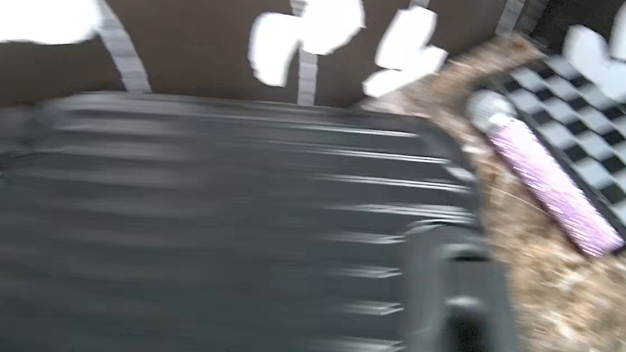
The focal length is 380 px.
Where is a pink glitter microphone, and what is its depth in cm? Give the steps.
Location: (537, 168)
Opposite edges: (475, 94), (609, 252)
Span in pixels = √((609 − 475)² + (252 − 94)²) = 207 px
Physical span ≈ 24.8 cm
Distance from the camera = focal length × physical span ÷ span in pixels = 380 × 24.8 ÷ 207 = 45.5 cm
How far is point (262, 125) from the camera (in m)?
0.282
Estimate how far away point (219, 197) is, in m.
0.251
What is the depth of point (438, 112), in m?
0.569
